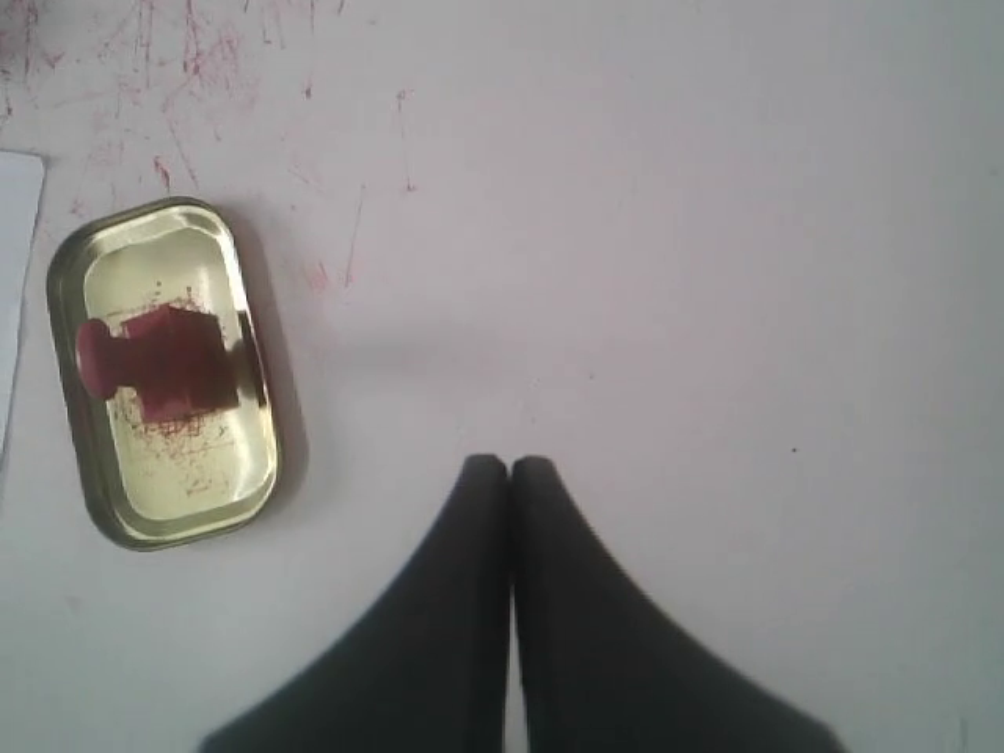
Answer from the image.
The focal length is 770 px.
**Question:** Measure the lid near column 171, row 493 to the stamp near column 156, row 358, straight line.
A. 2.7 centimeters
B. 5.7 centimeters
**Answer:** B

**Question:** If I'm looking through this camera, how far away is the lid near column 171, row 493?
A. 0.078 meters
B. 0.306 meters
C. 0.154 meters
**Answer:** B

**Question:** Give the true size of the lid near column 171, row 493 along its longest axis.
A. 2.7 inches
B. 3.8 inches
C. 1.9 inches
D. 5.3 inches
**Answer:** D

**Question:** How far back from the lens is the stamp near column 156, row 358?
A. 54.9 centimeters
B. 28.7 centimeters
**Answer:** B

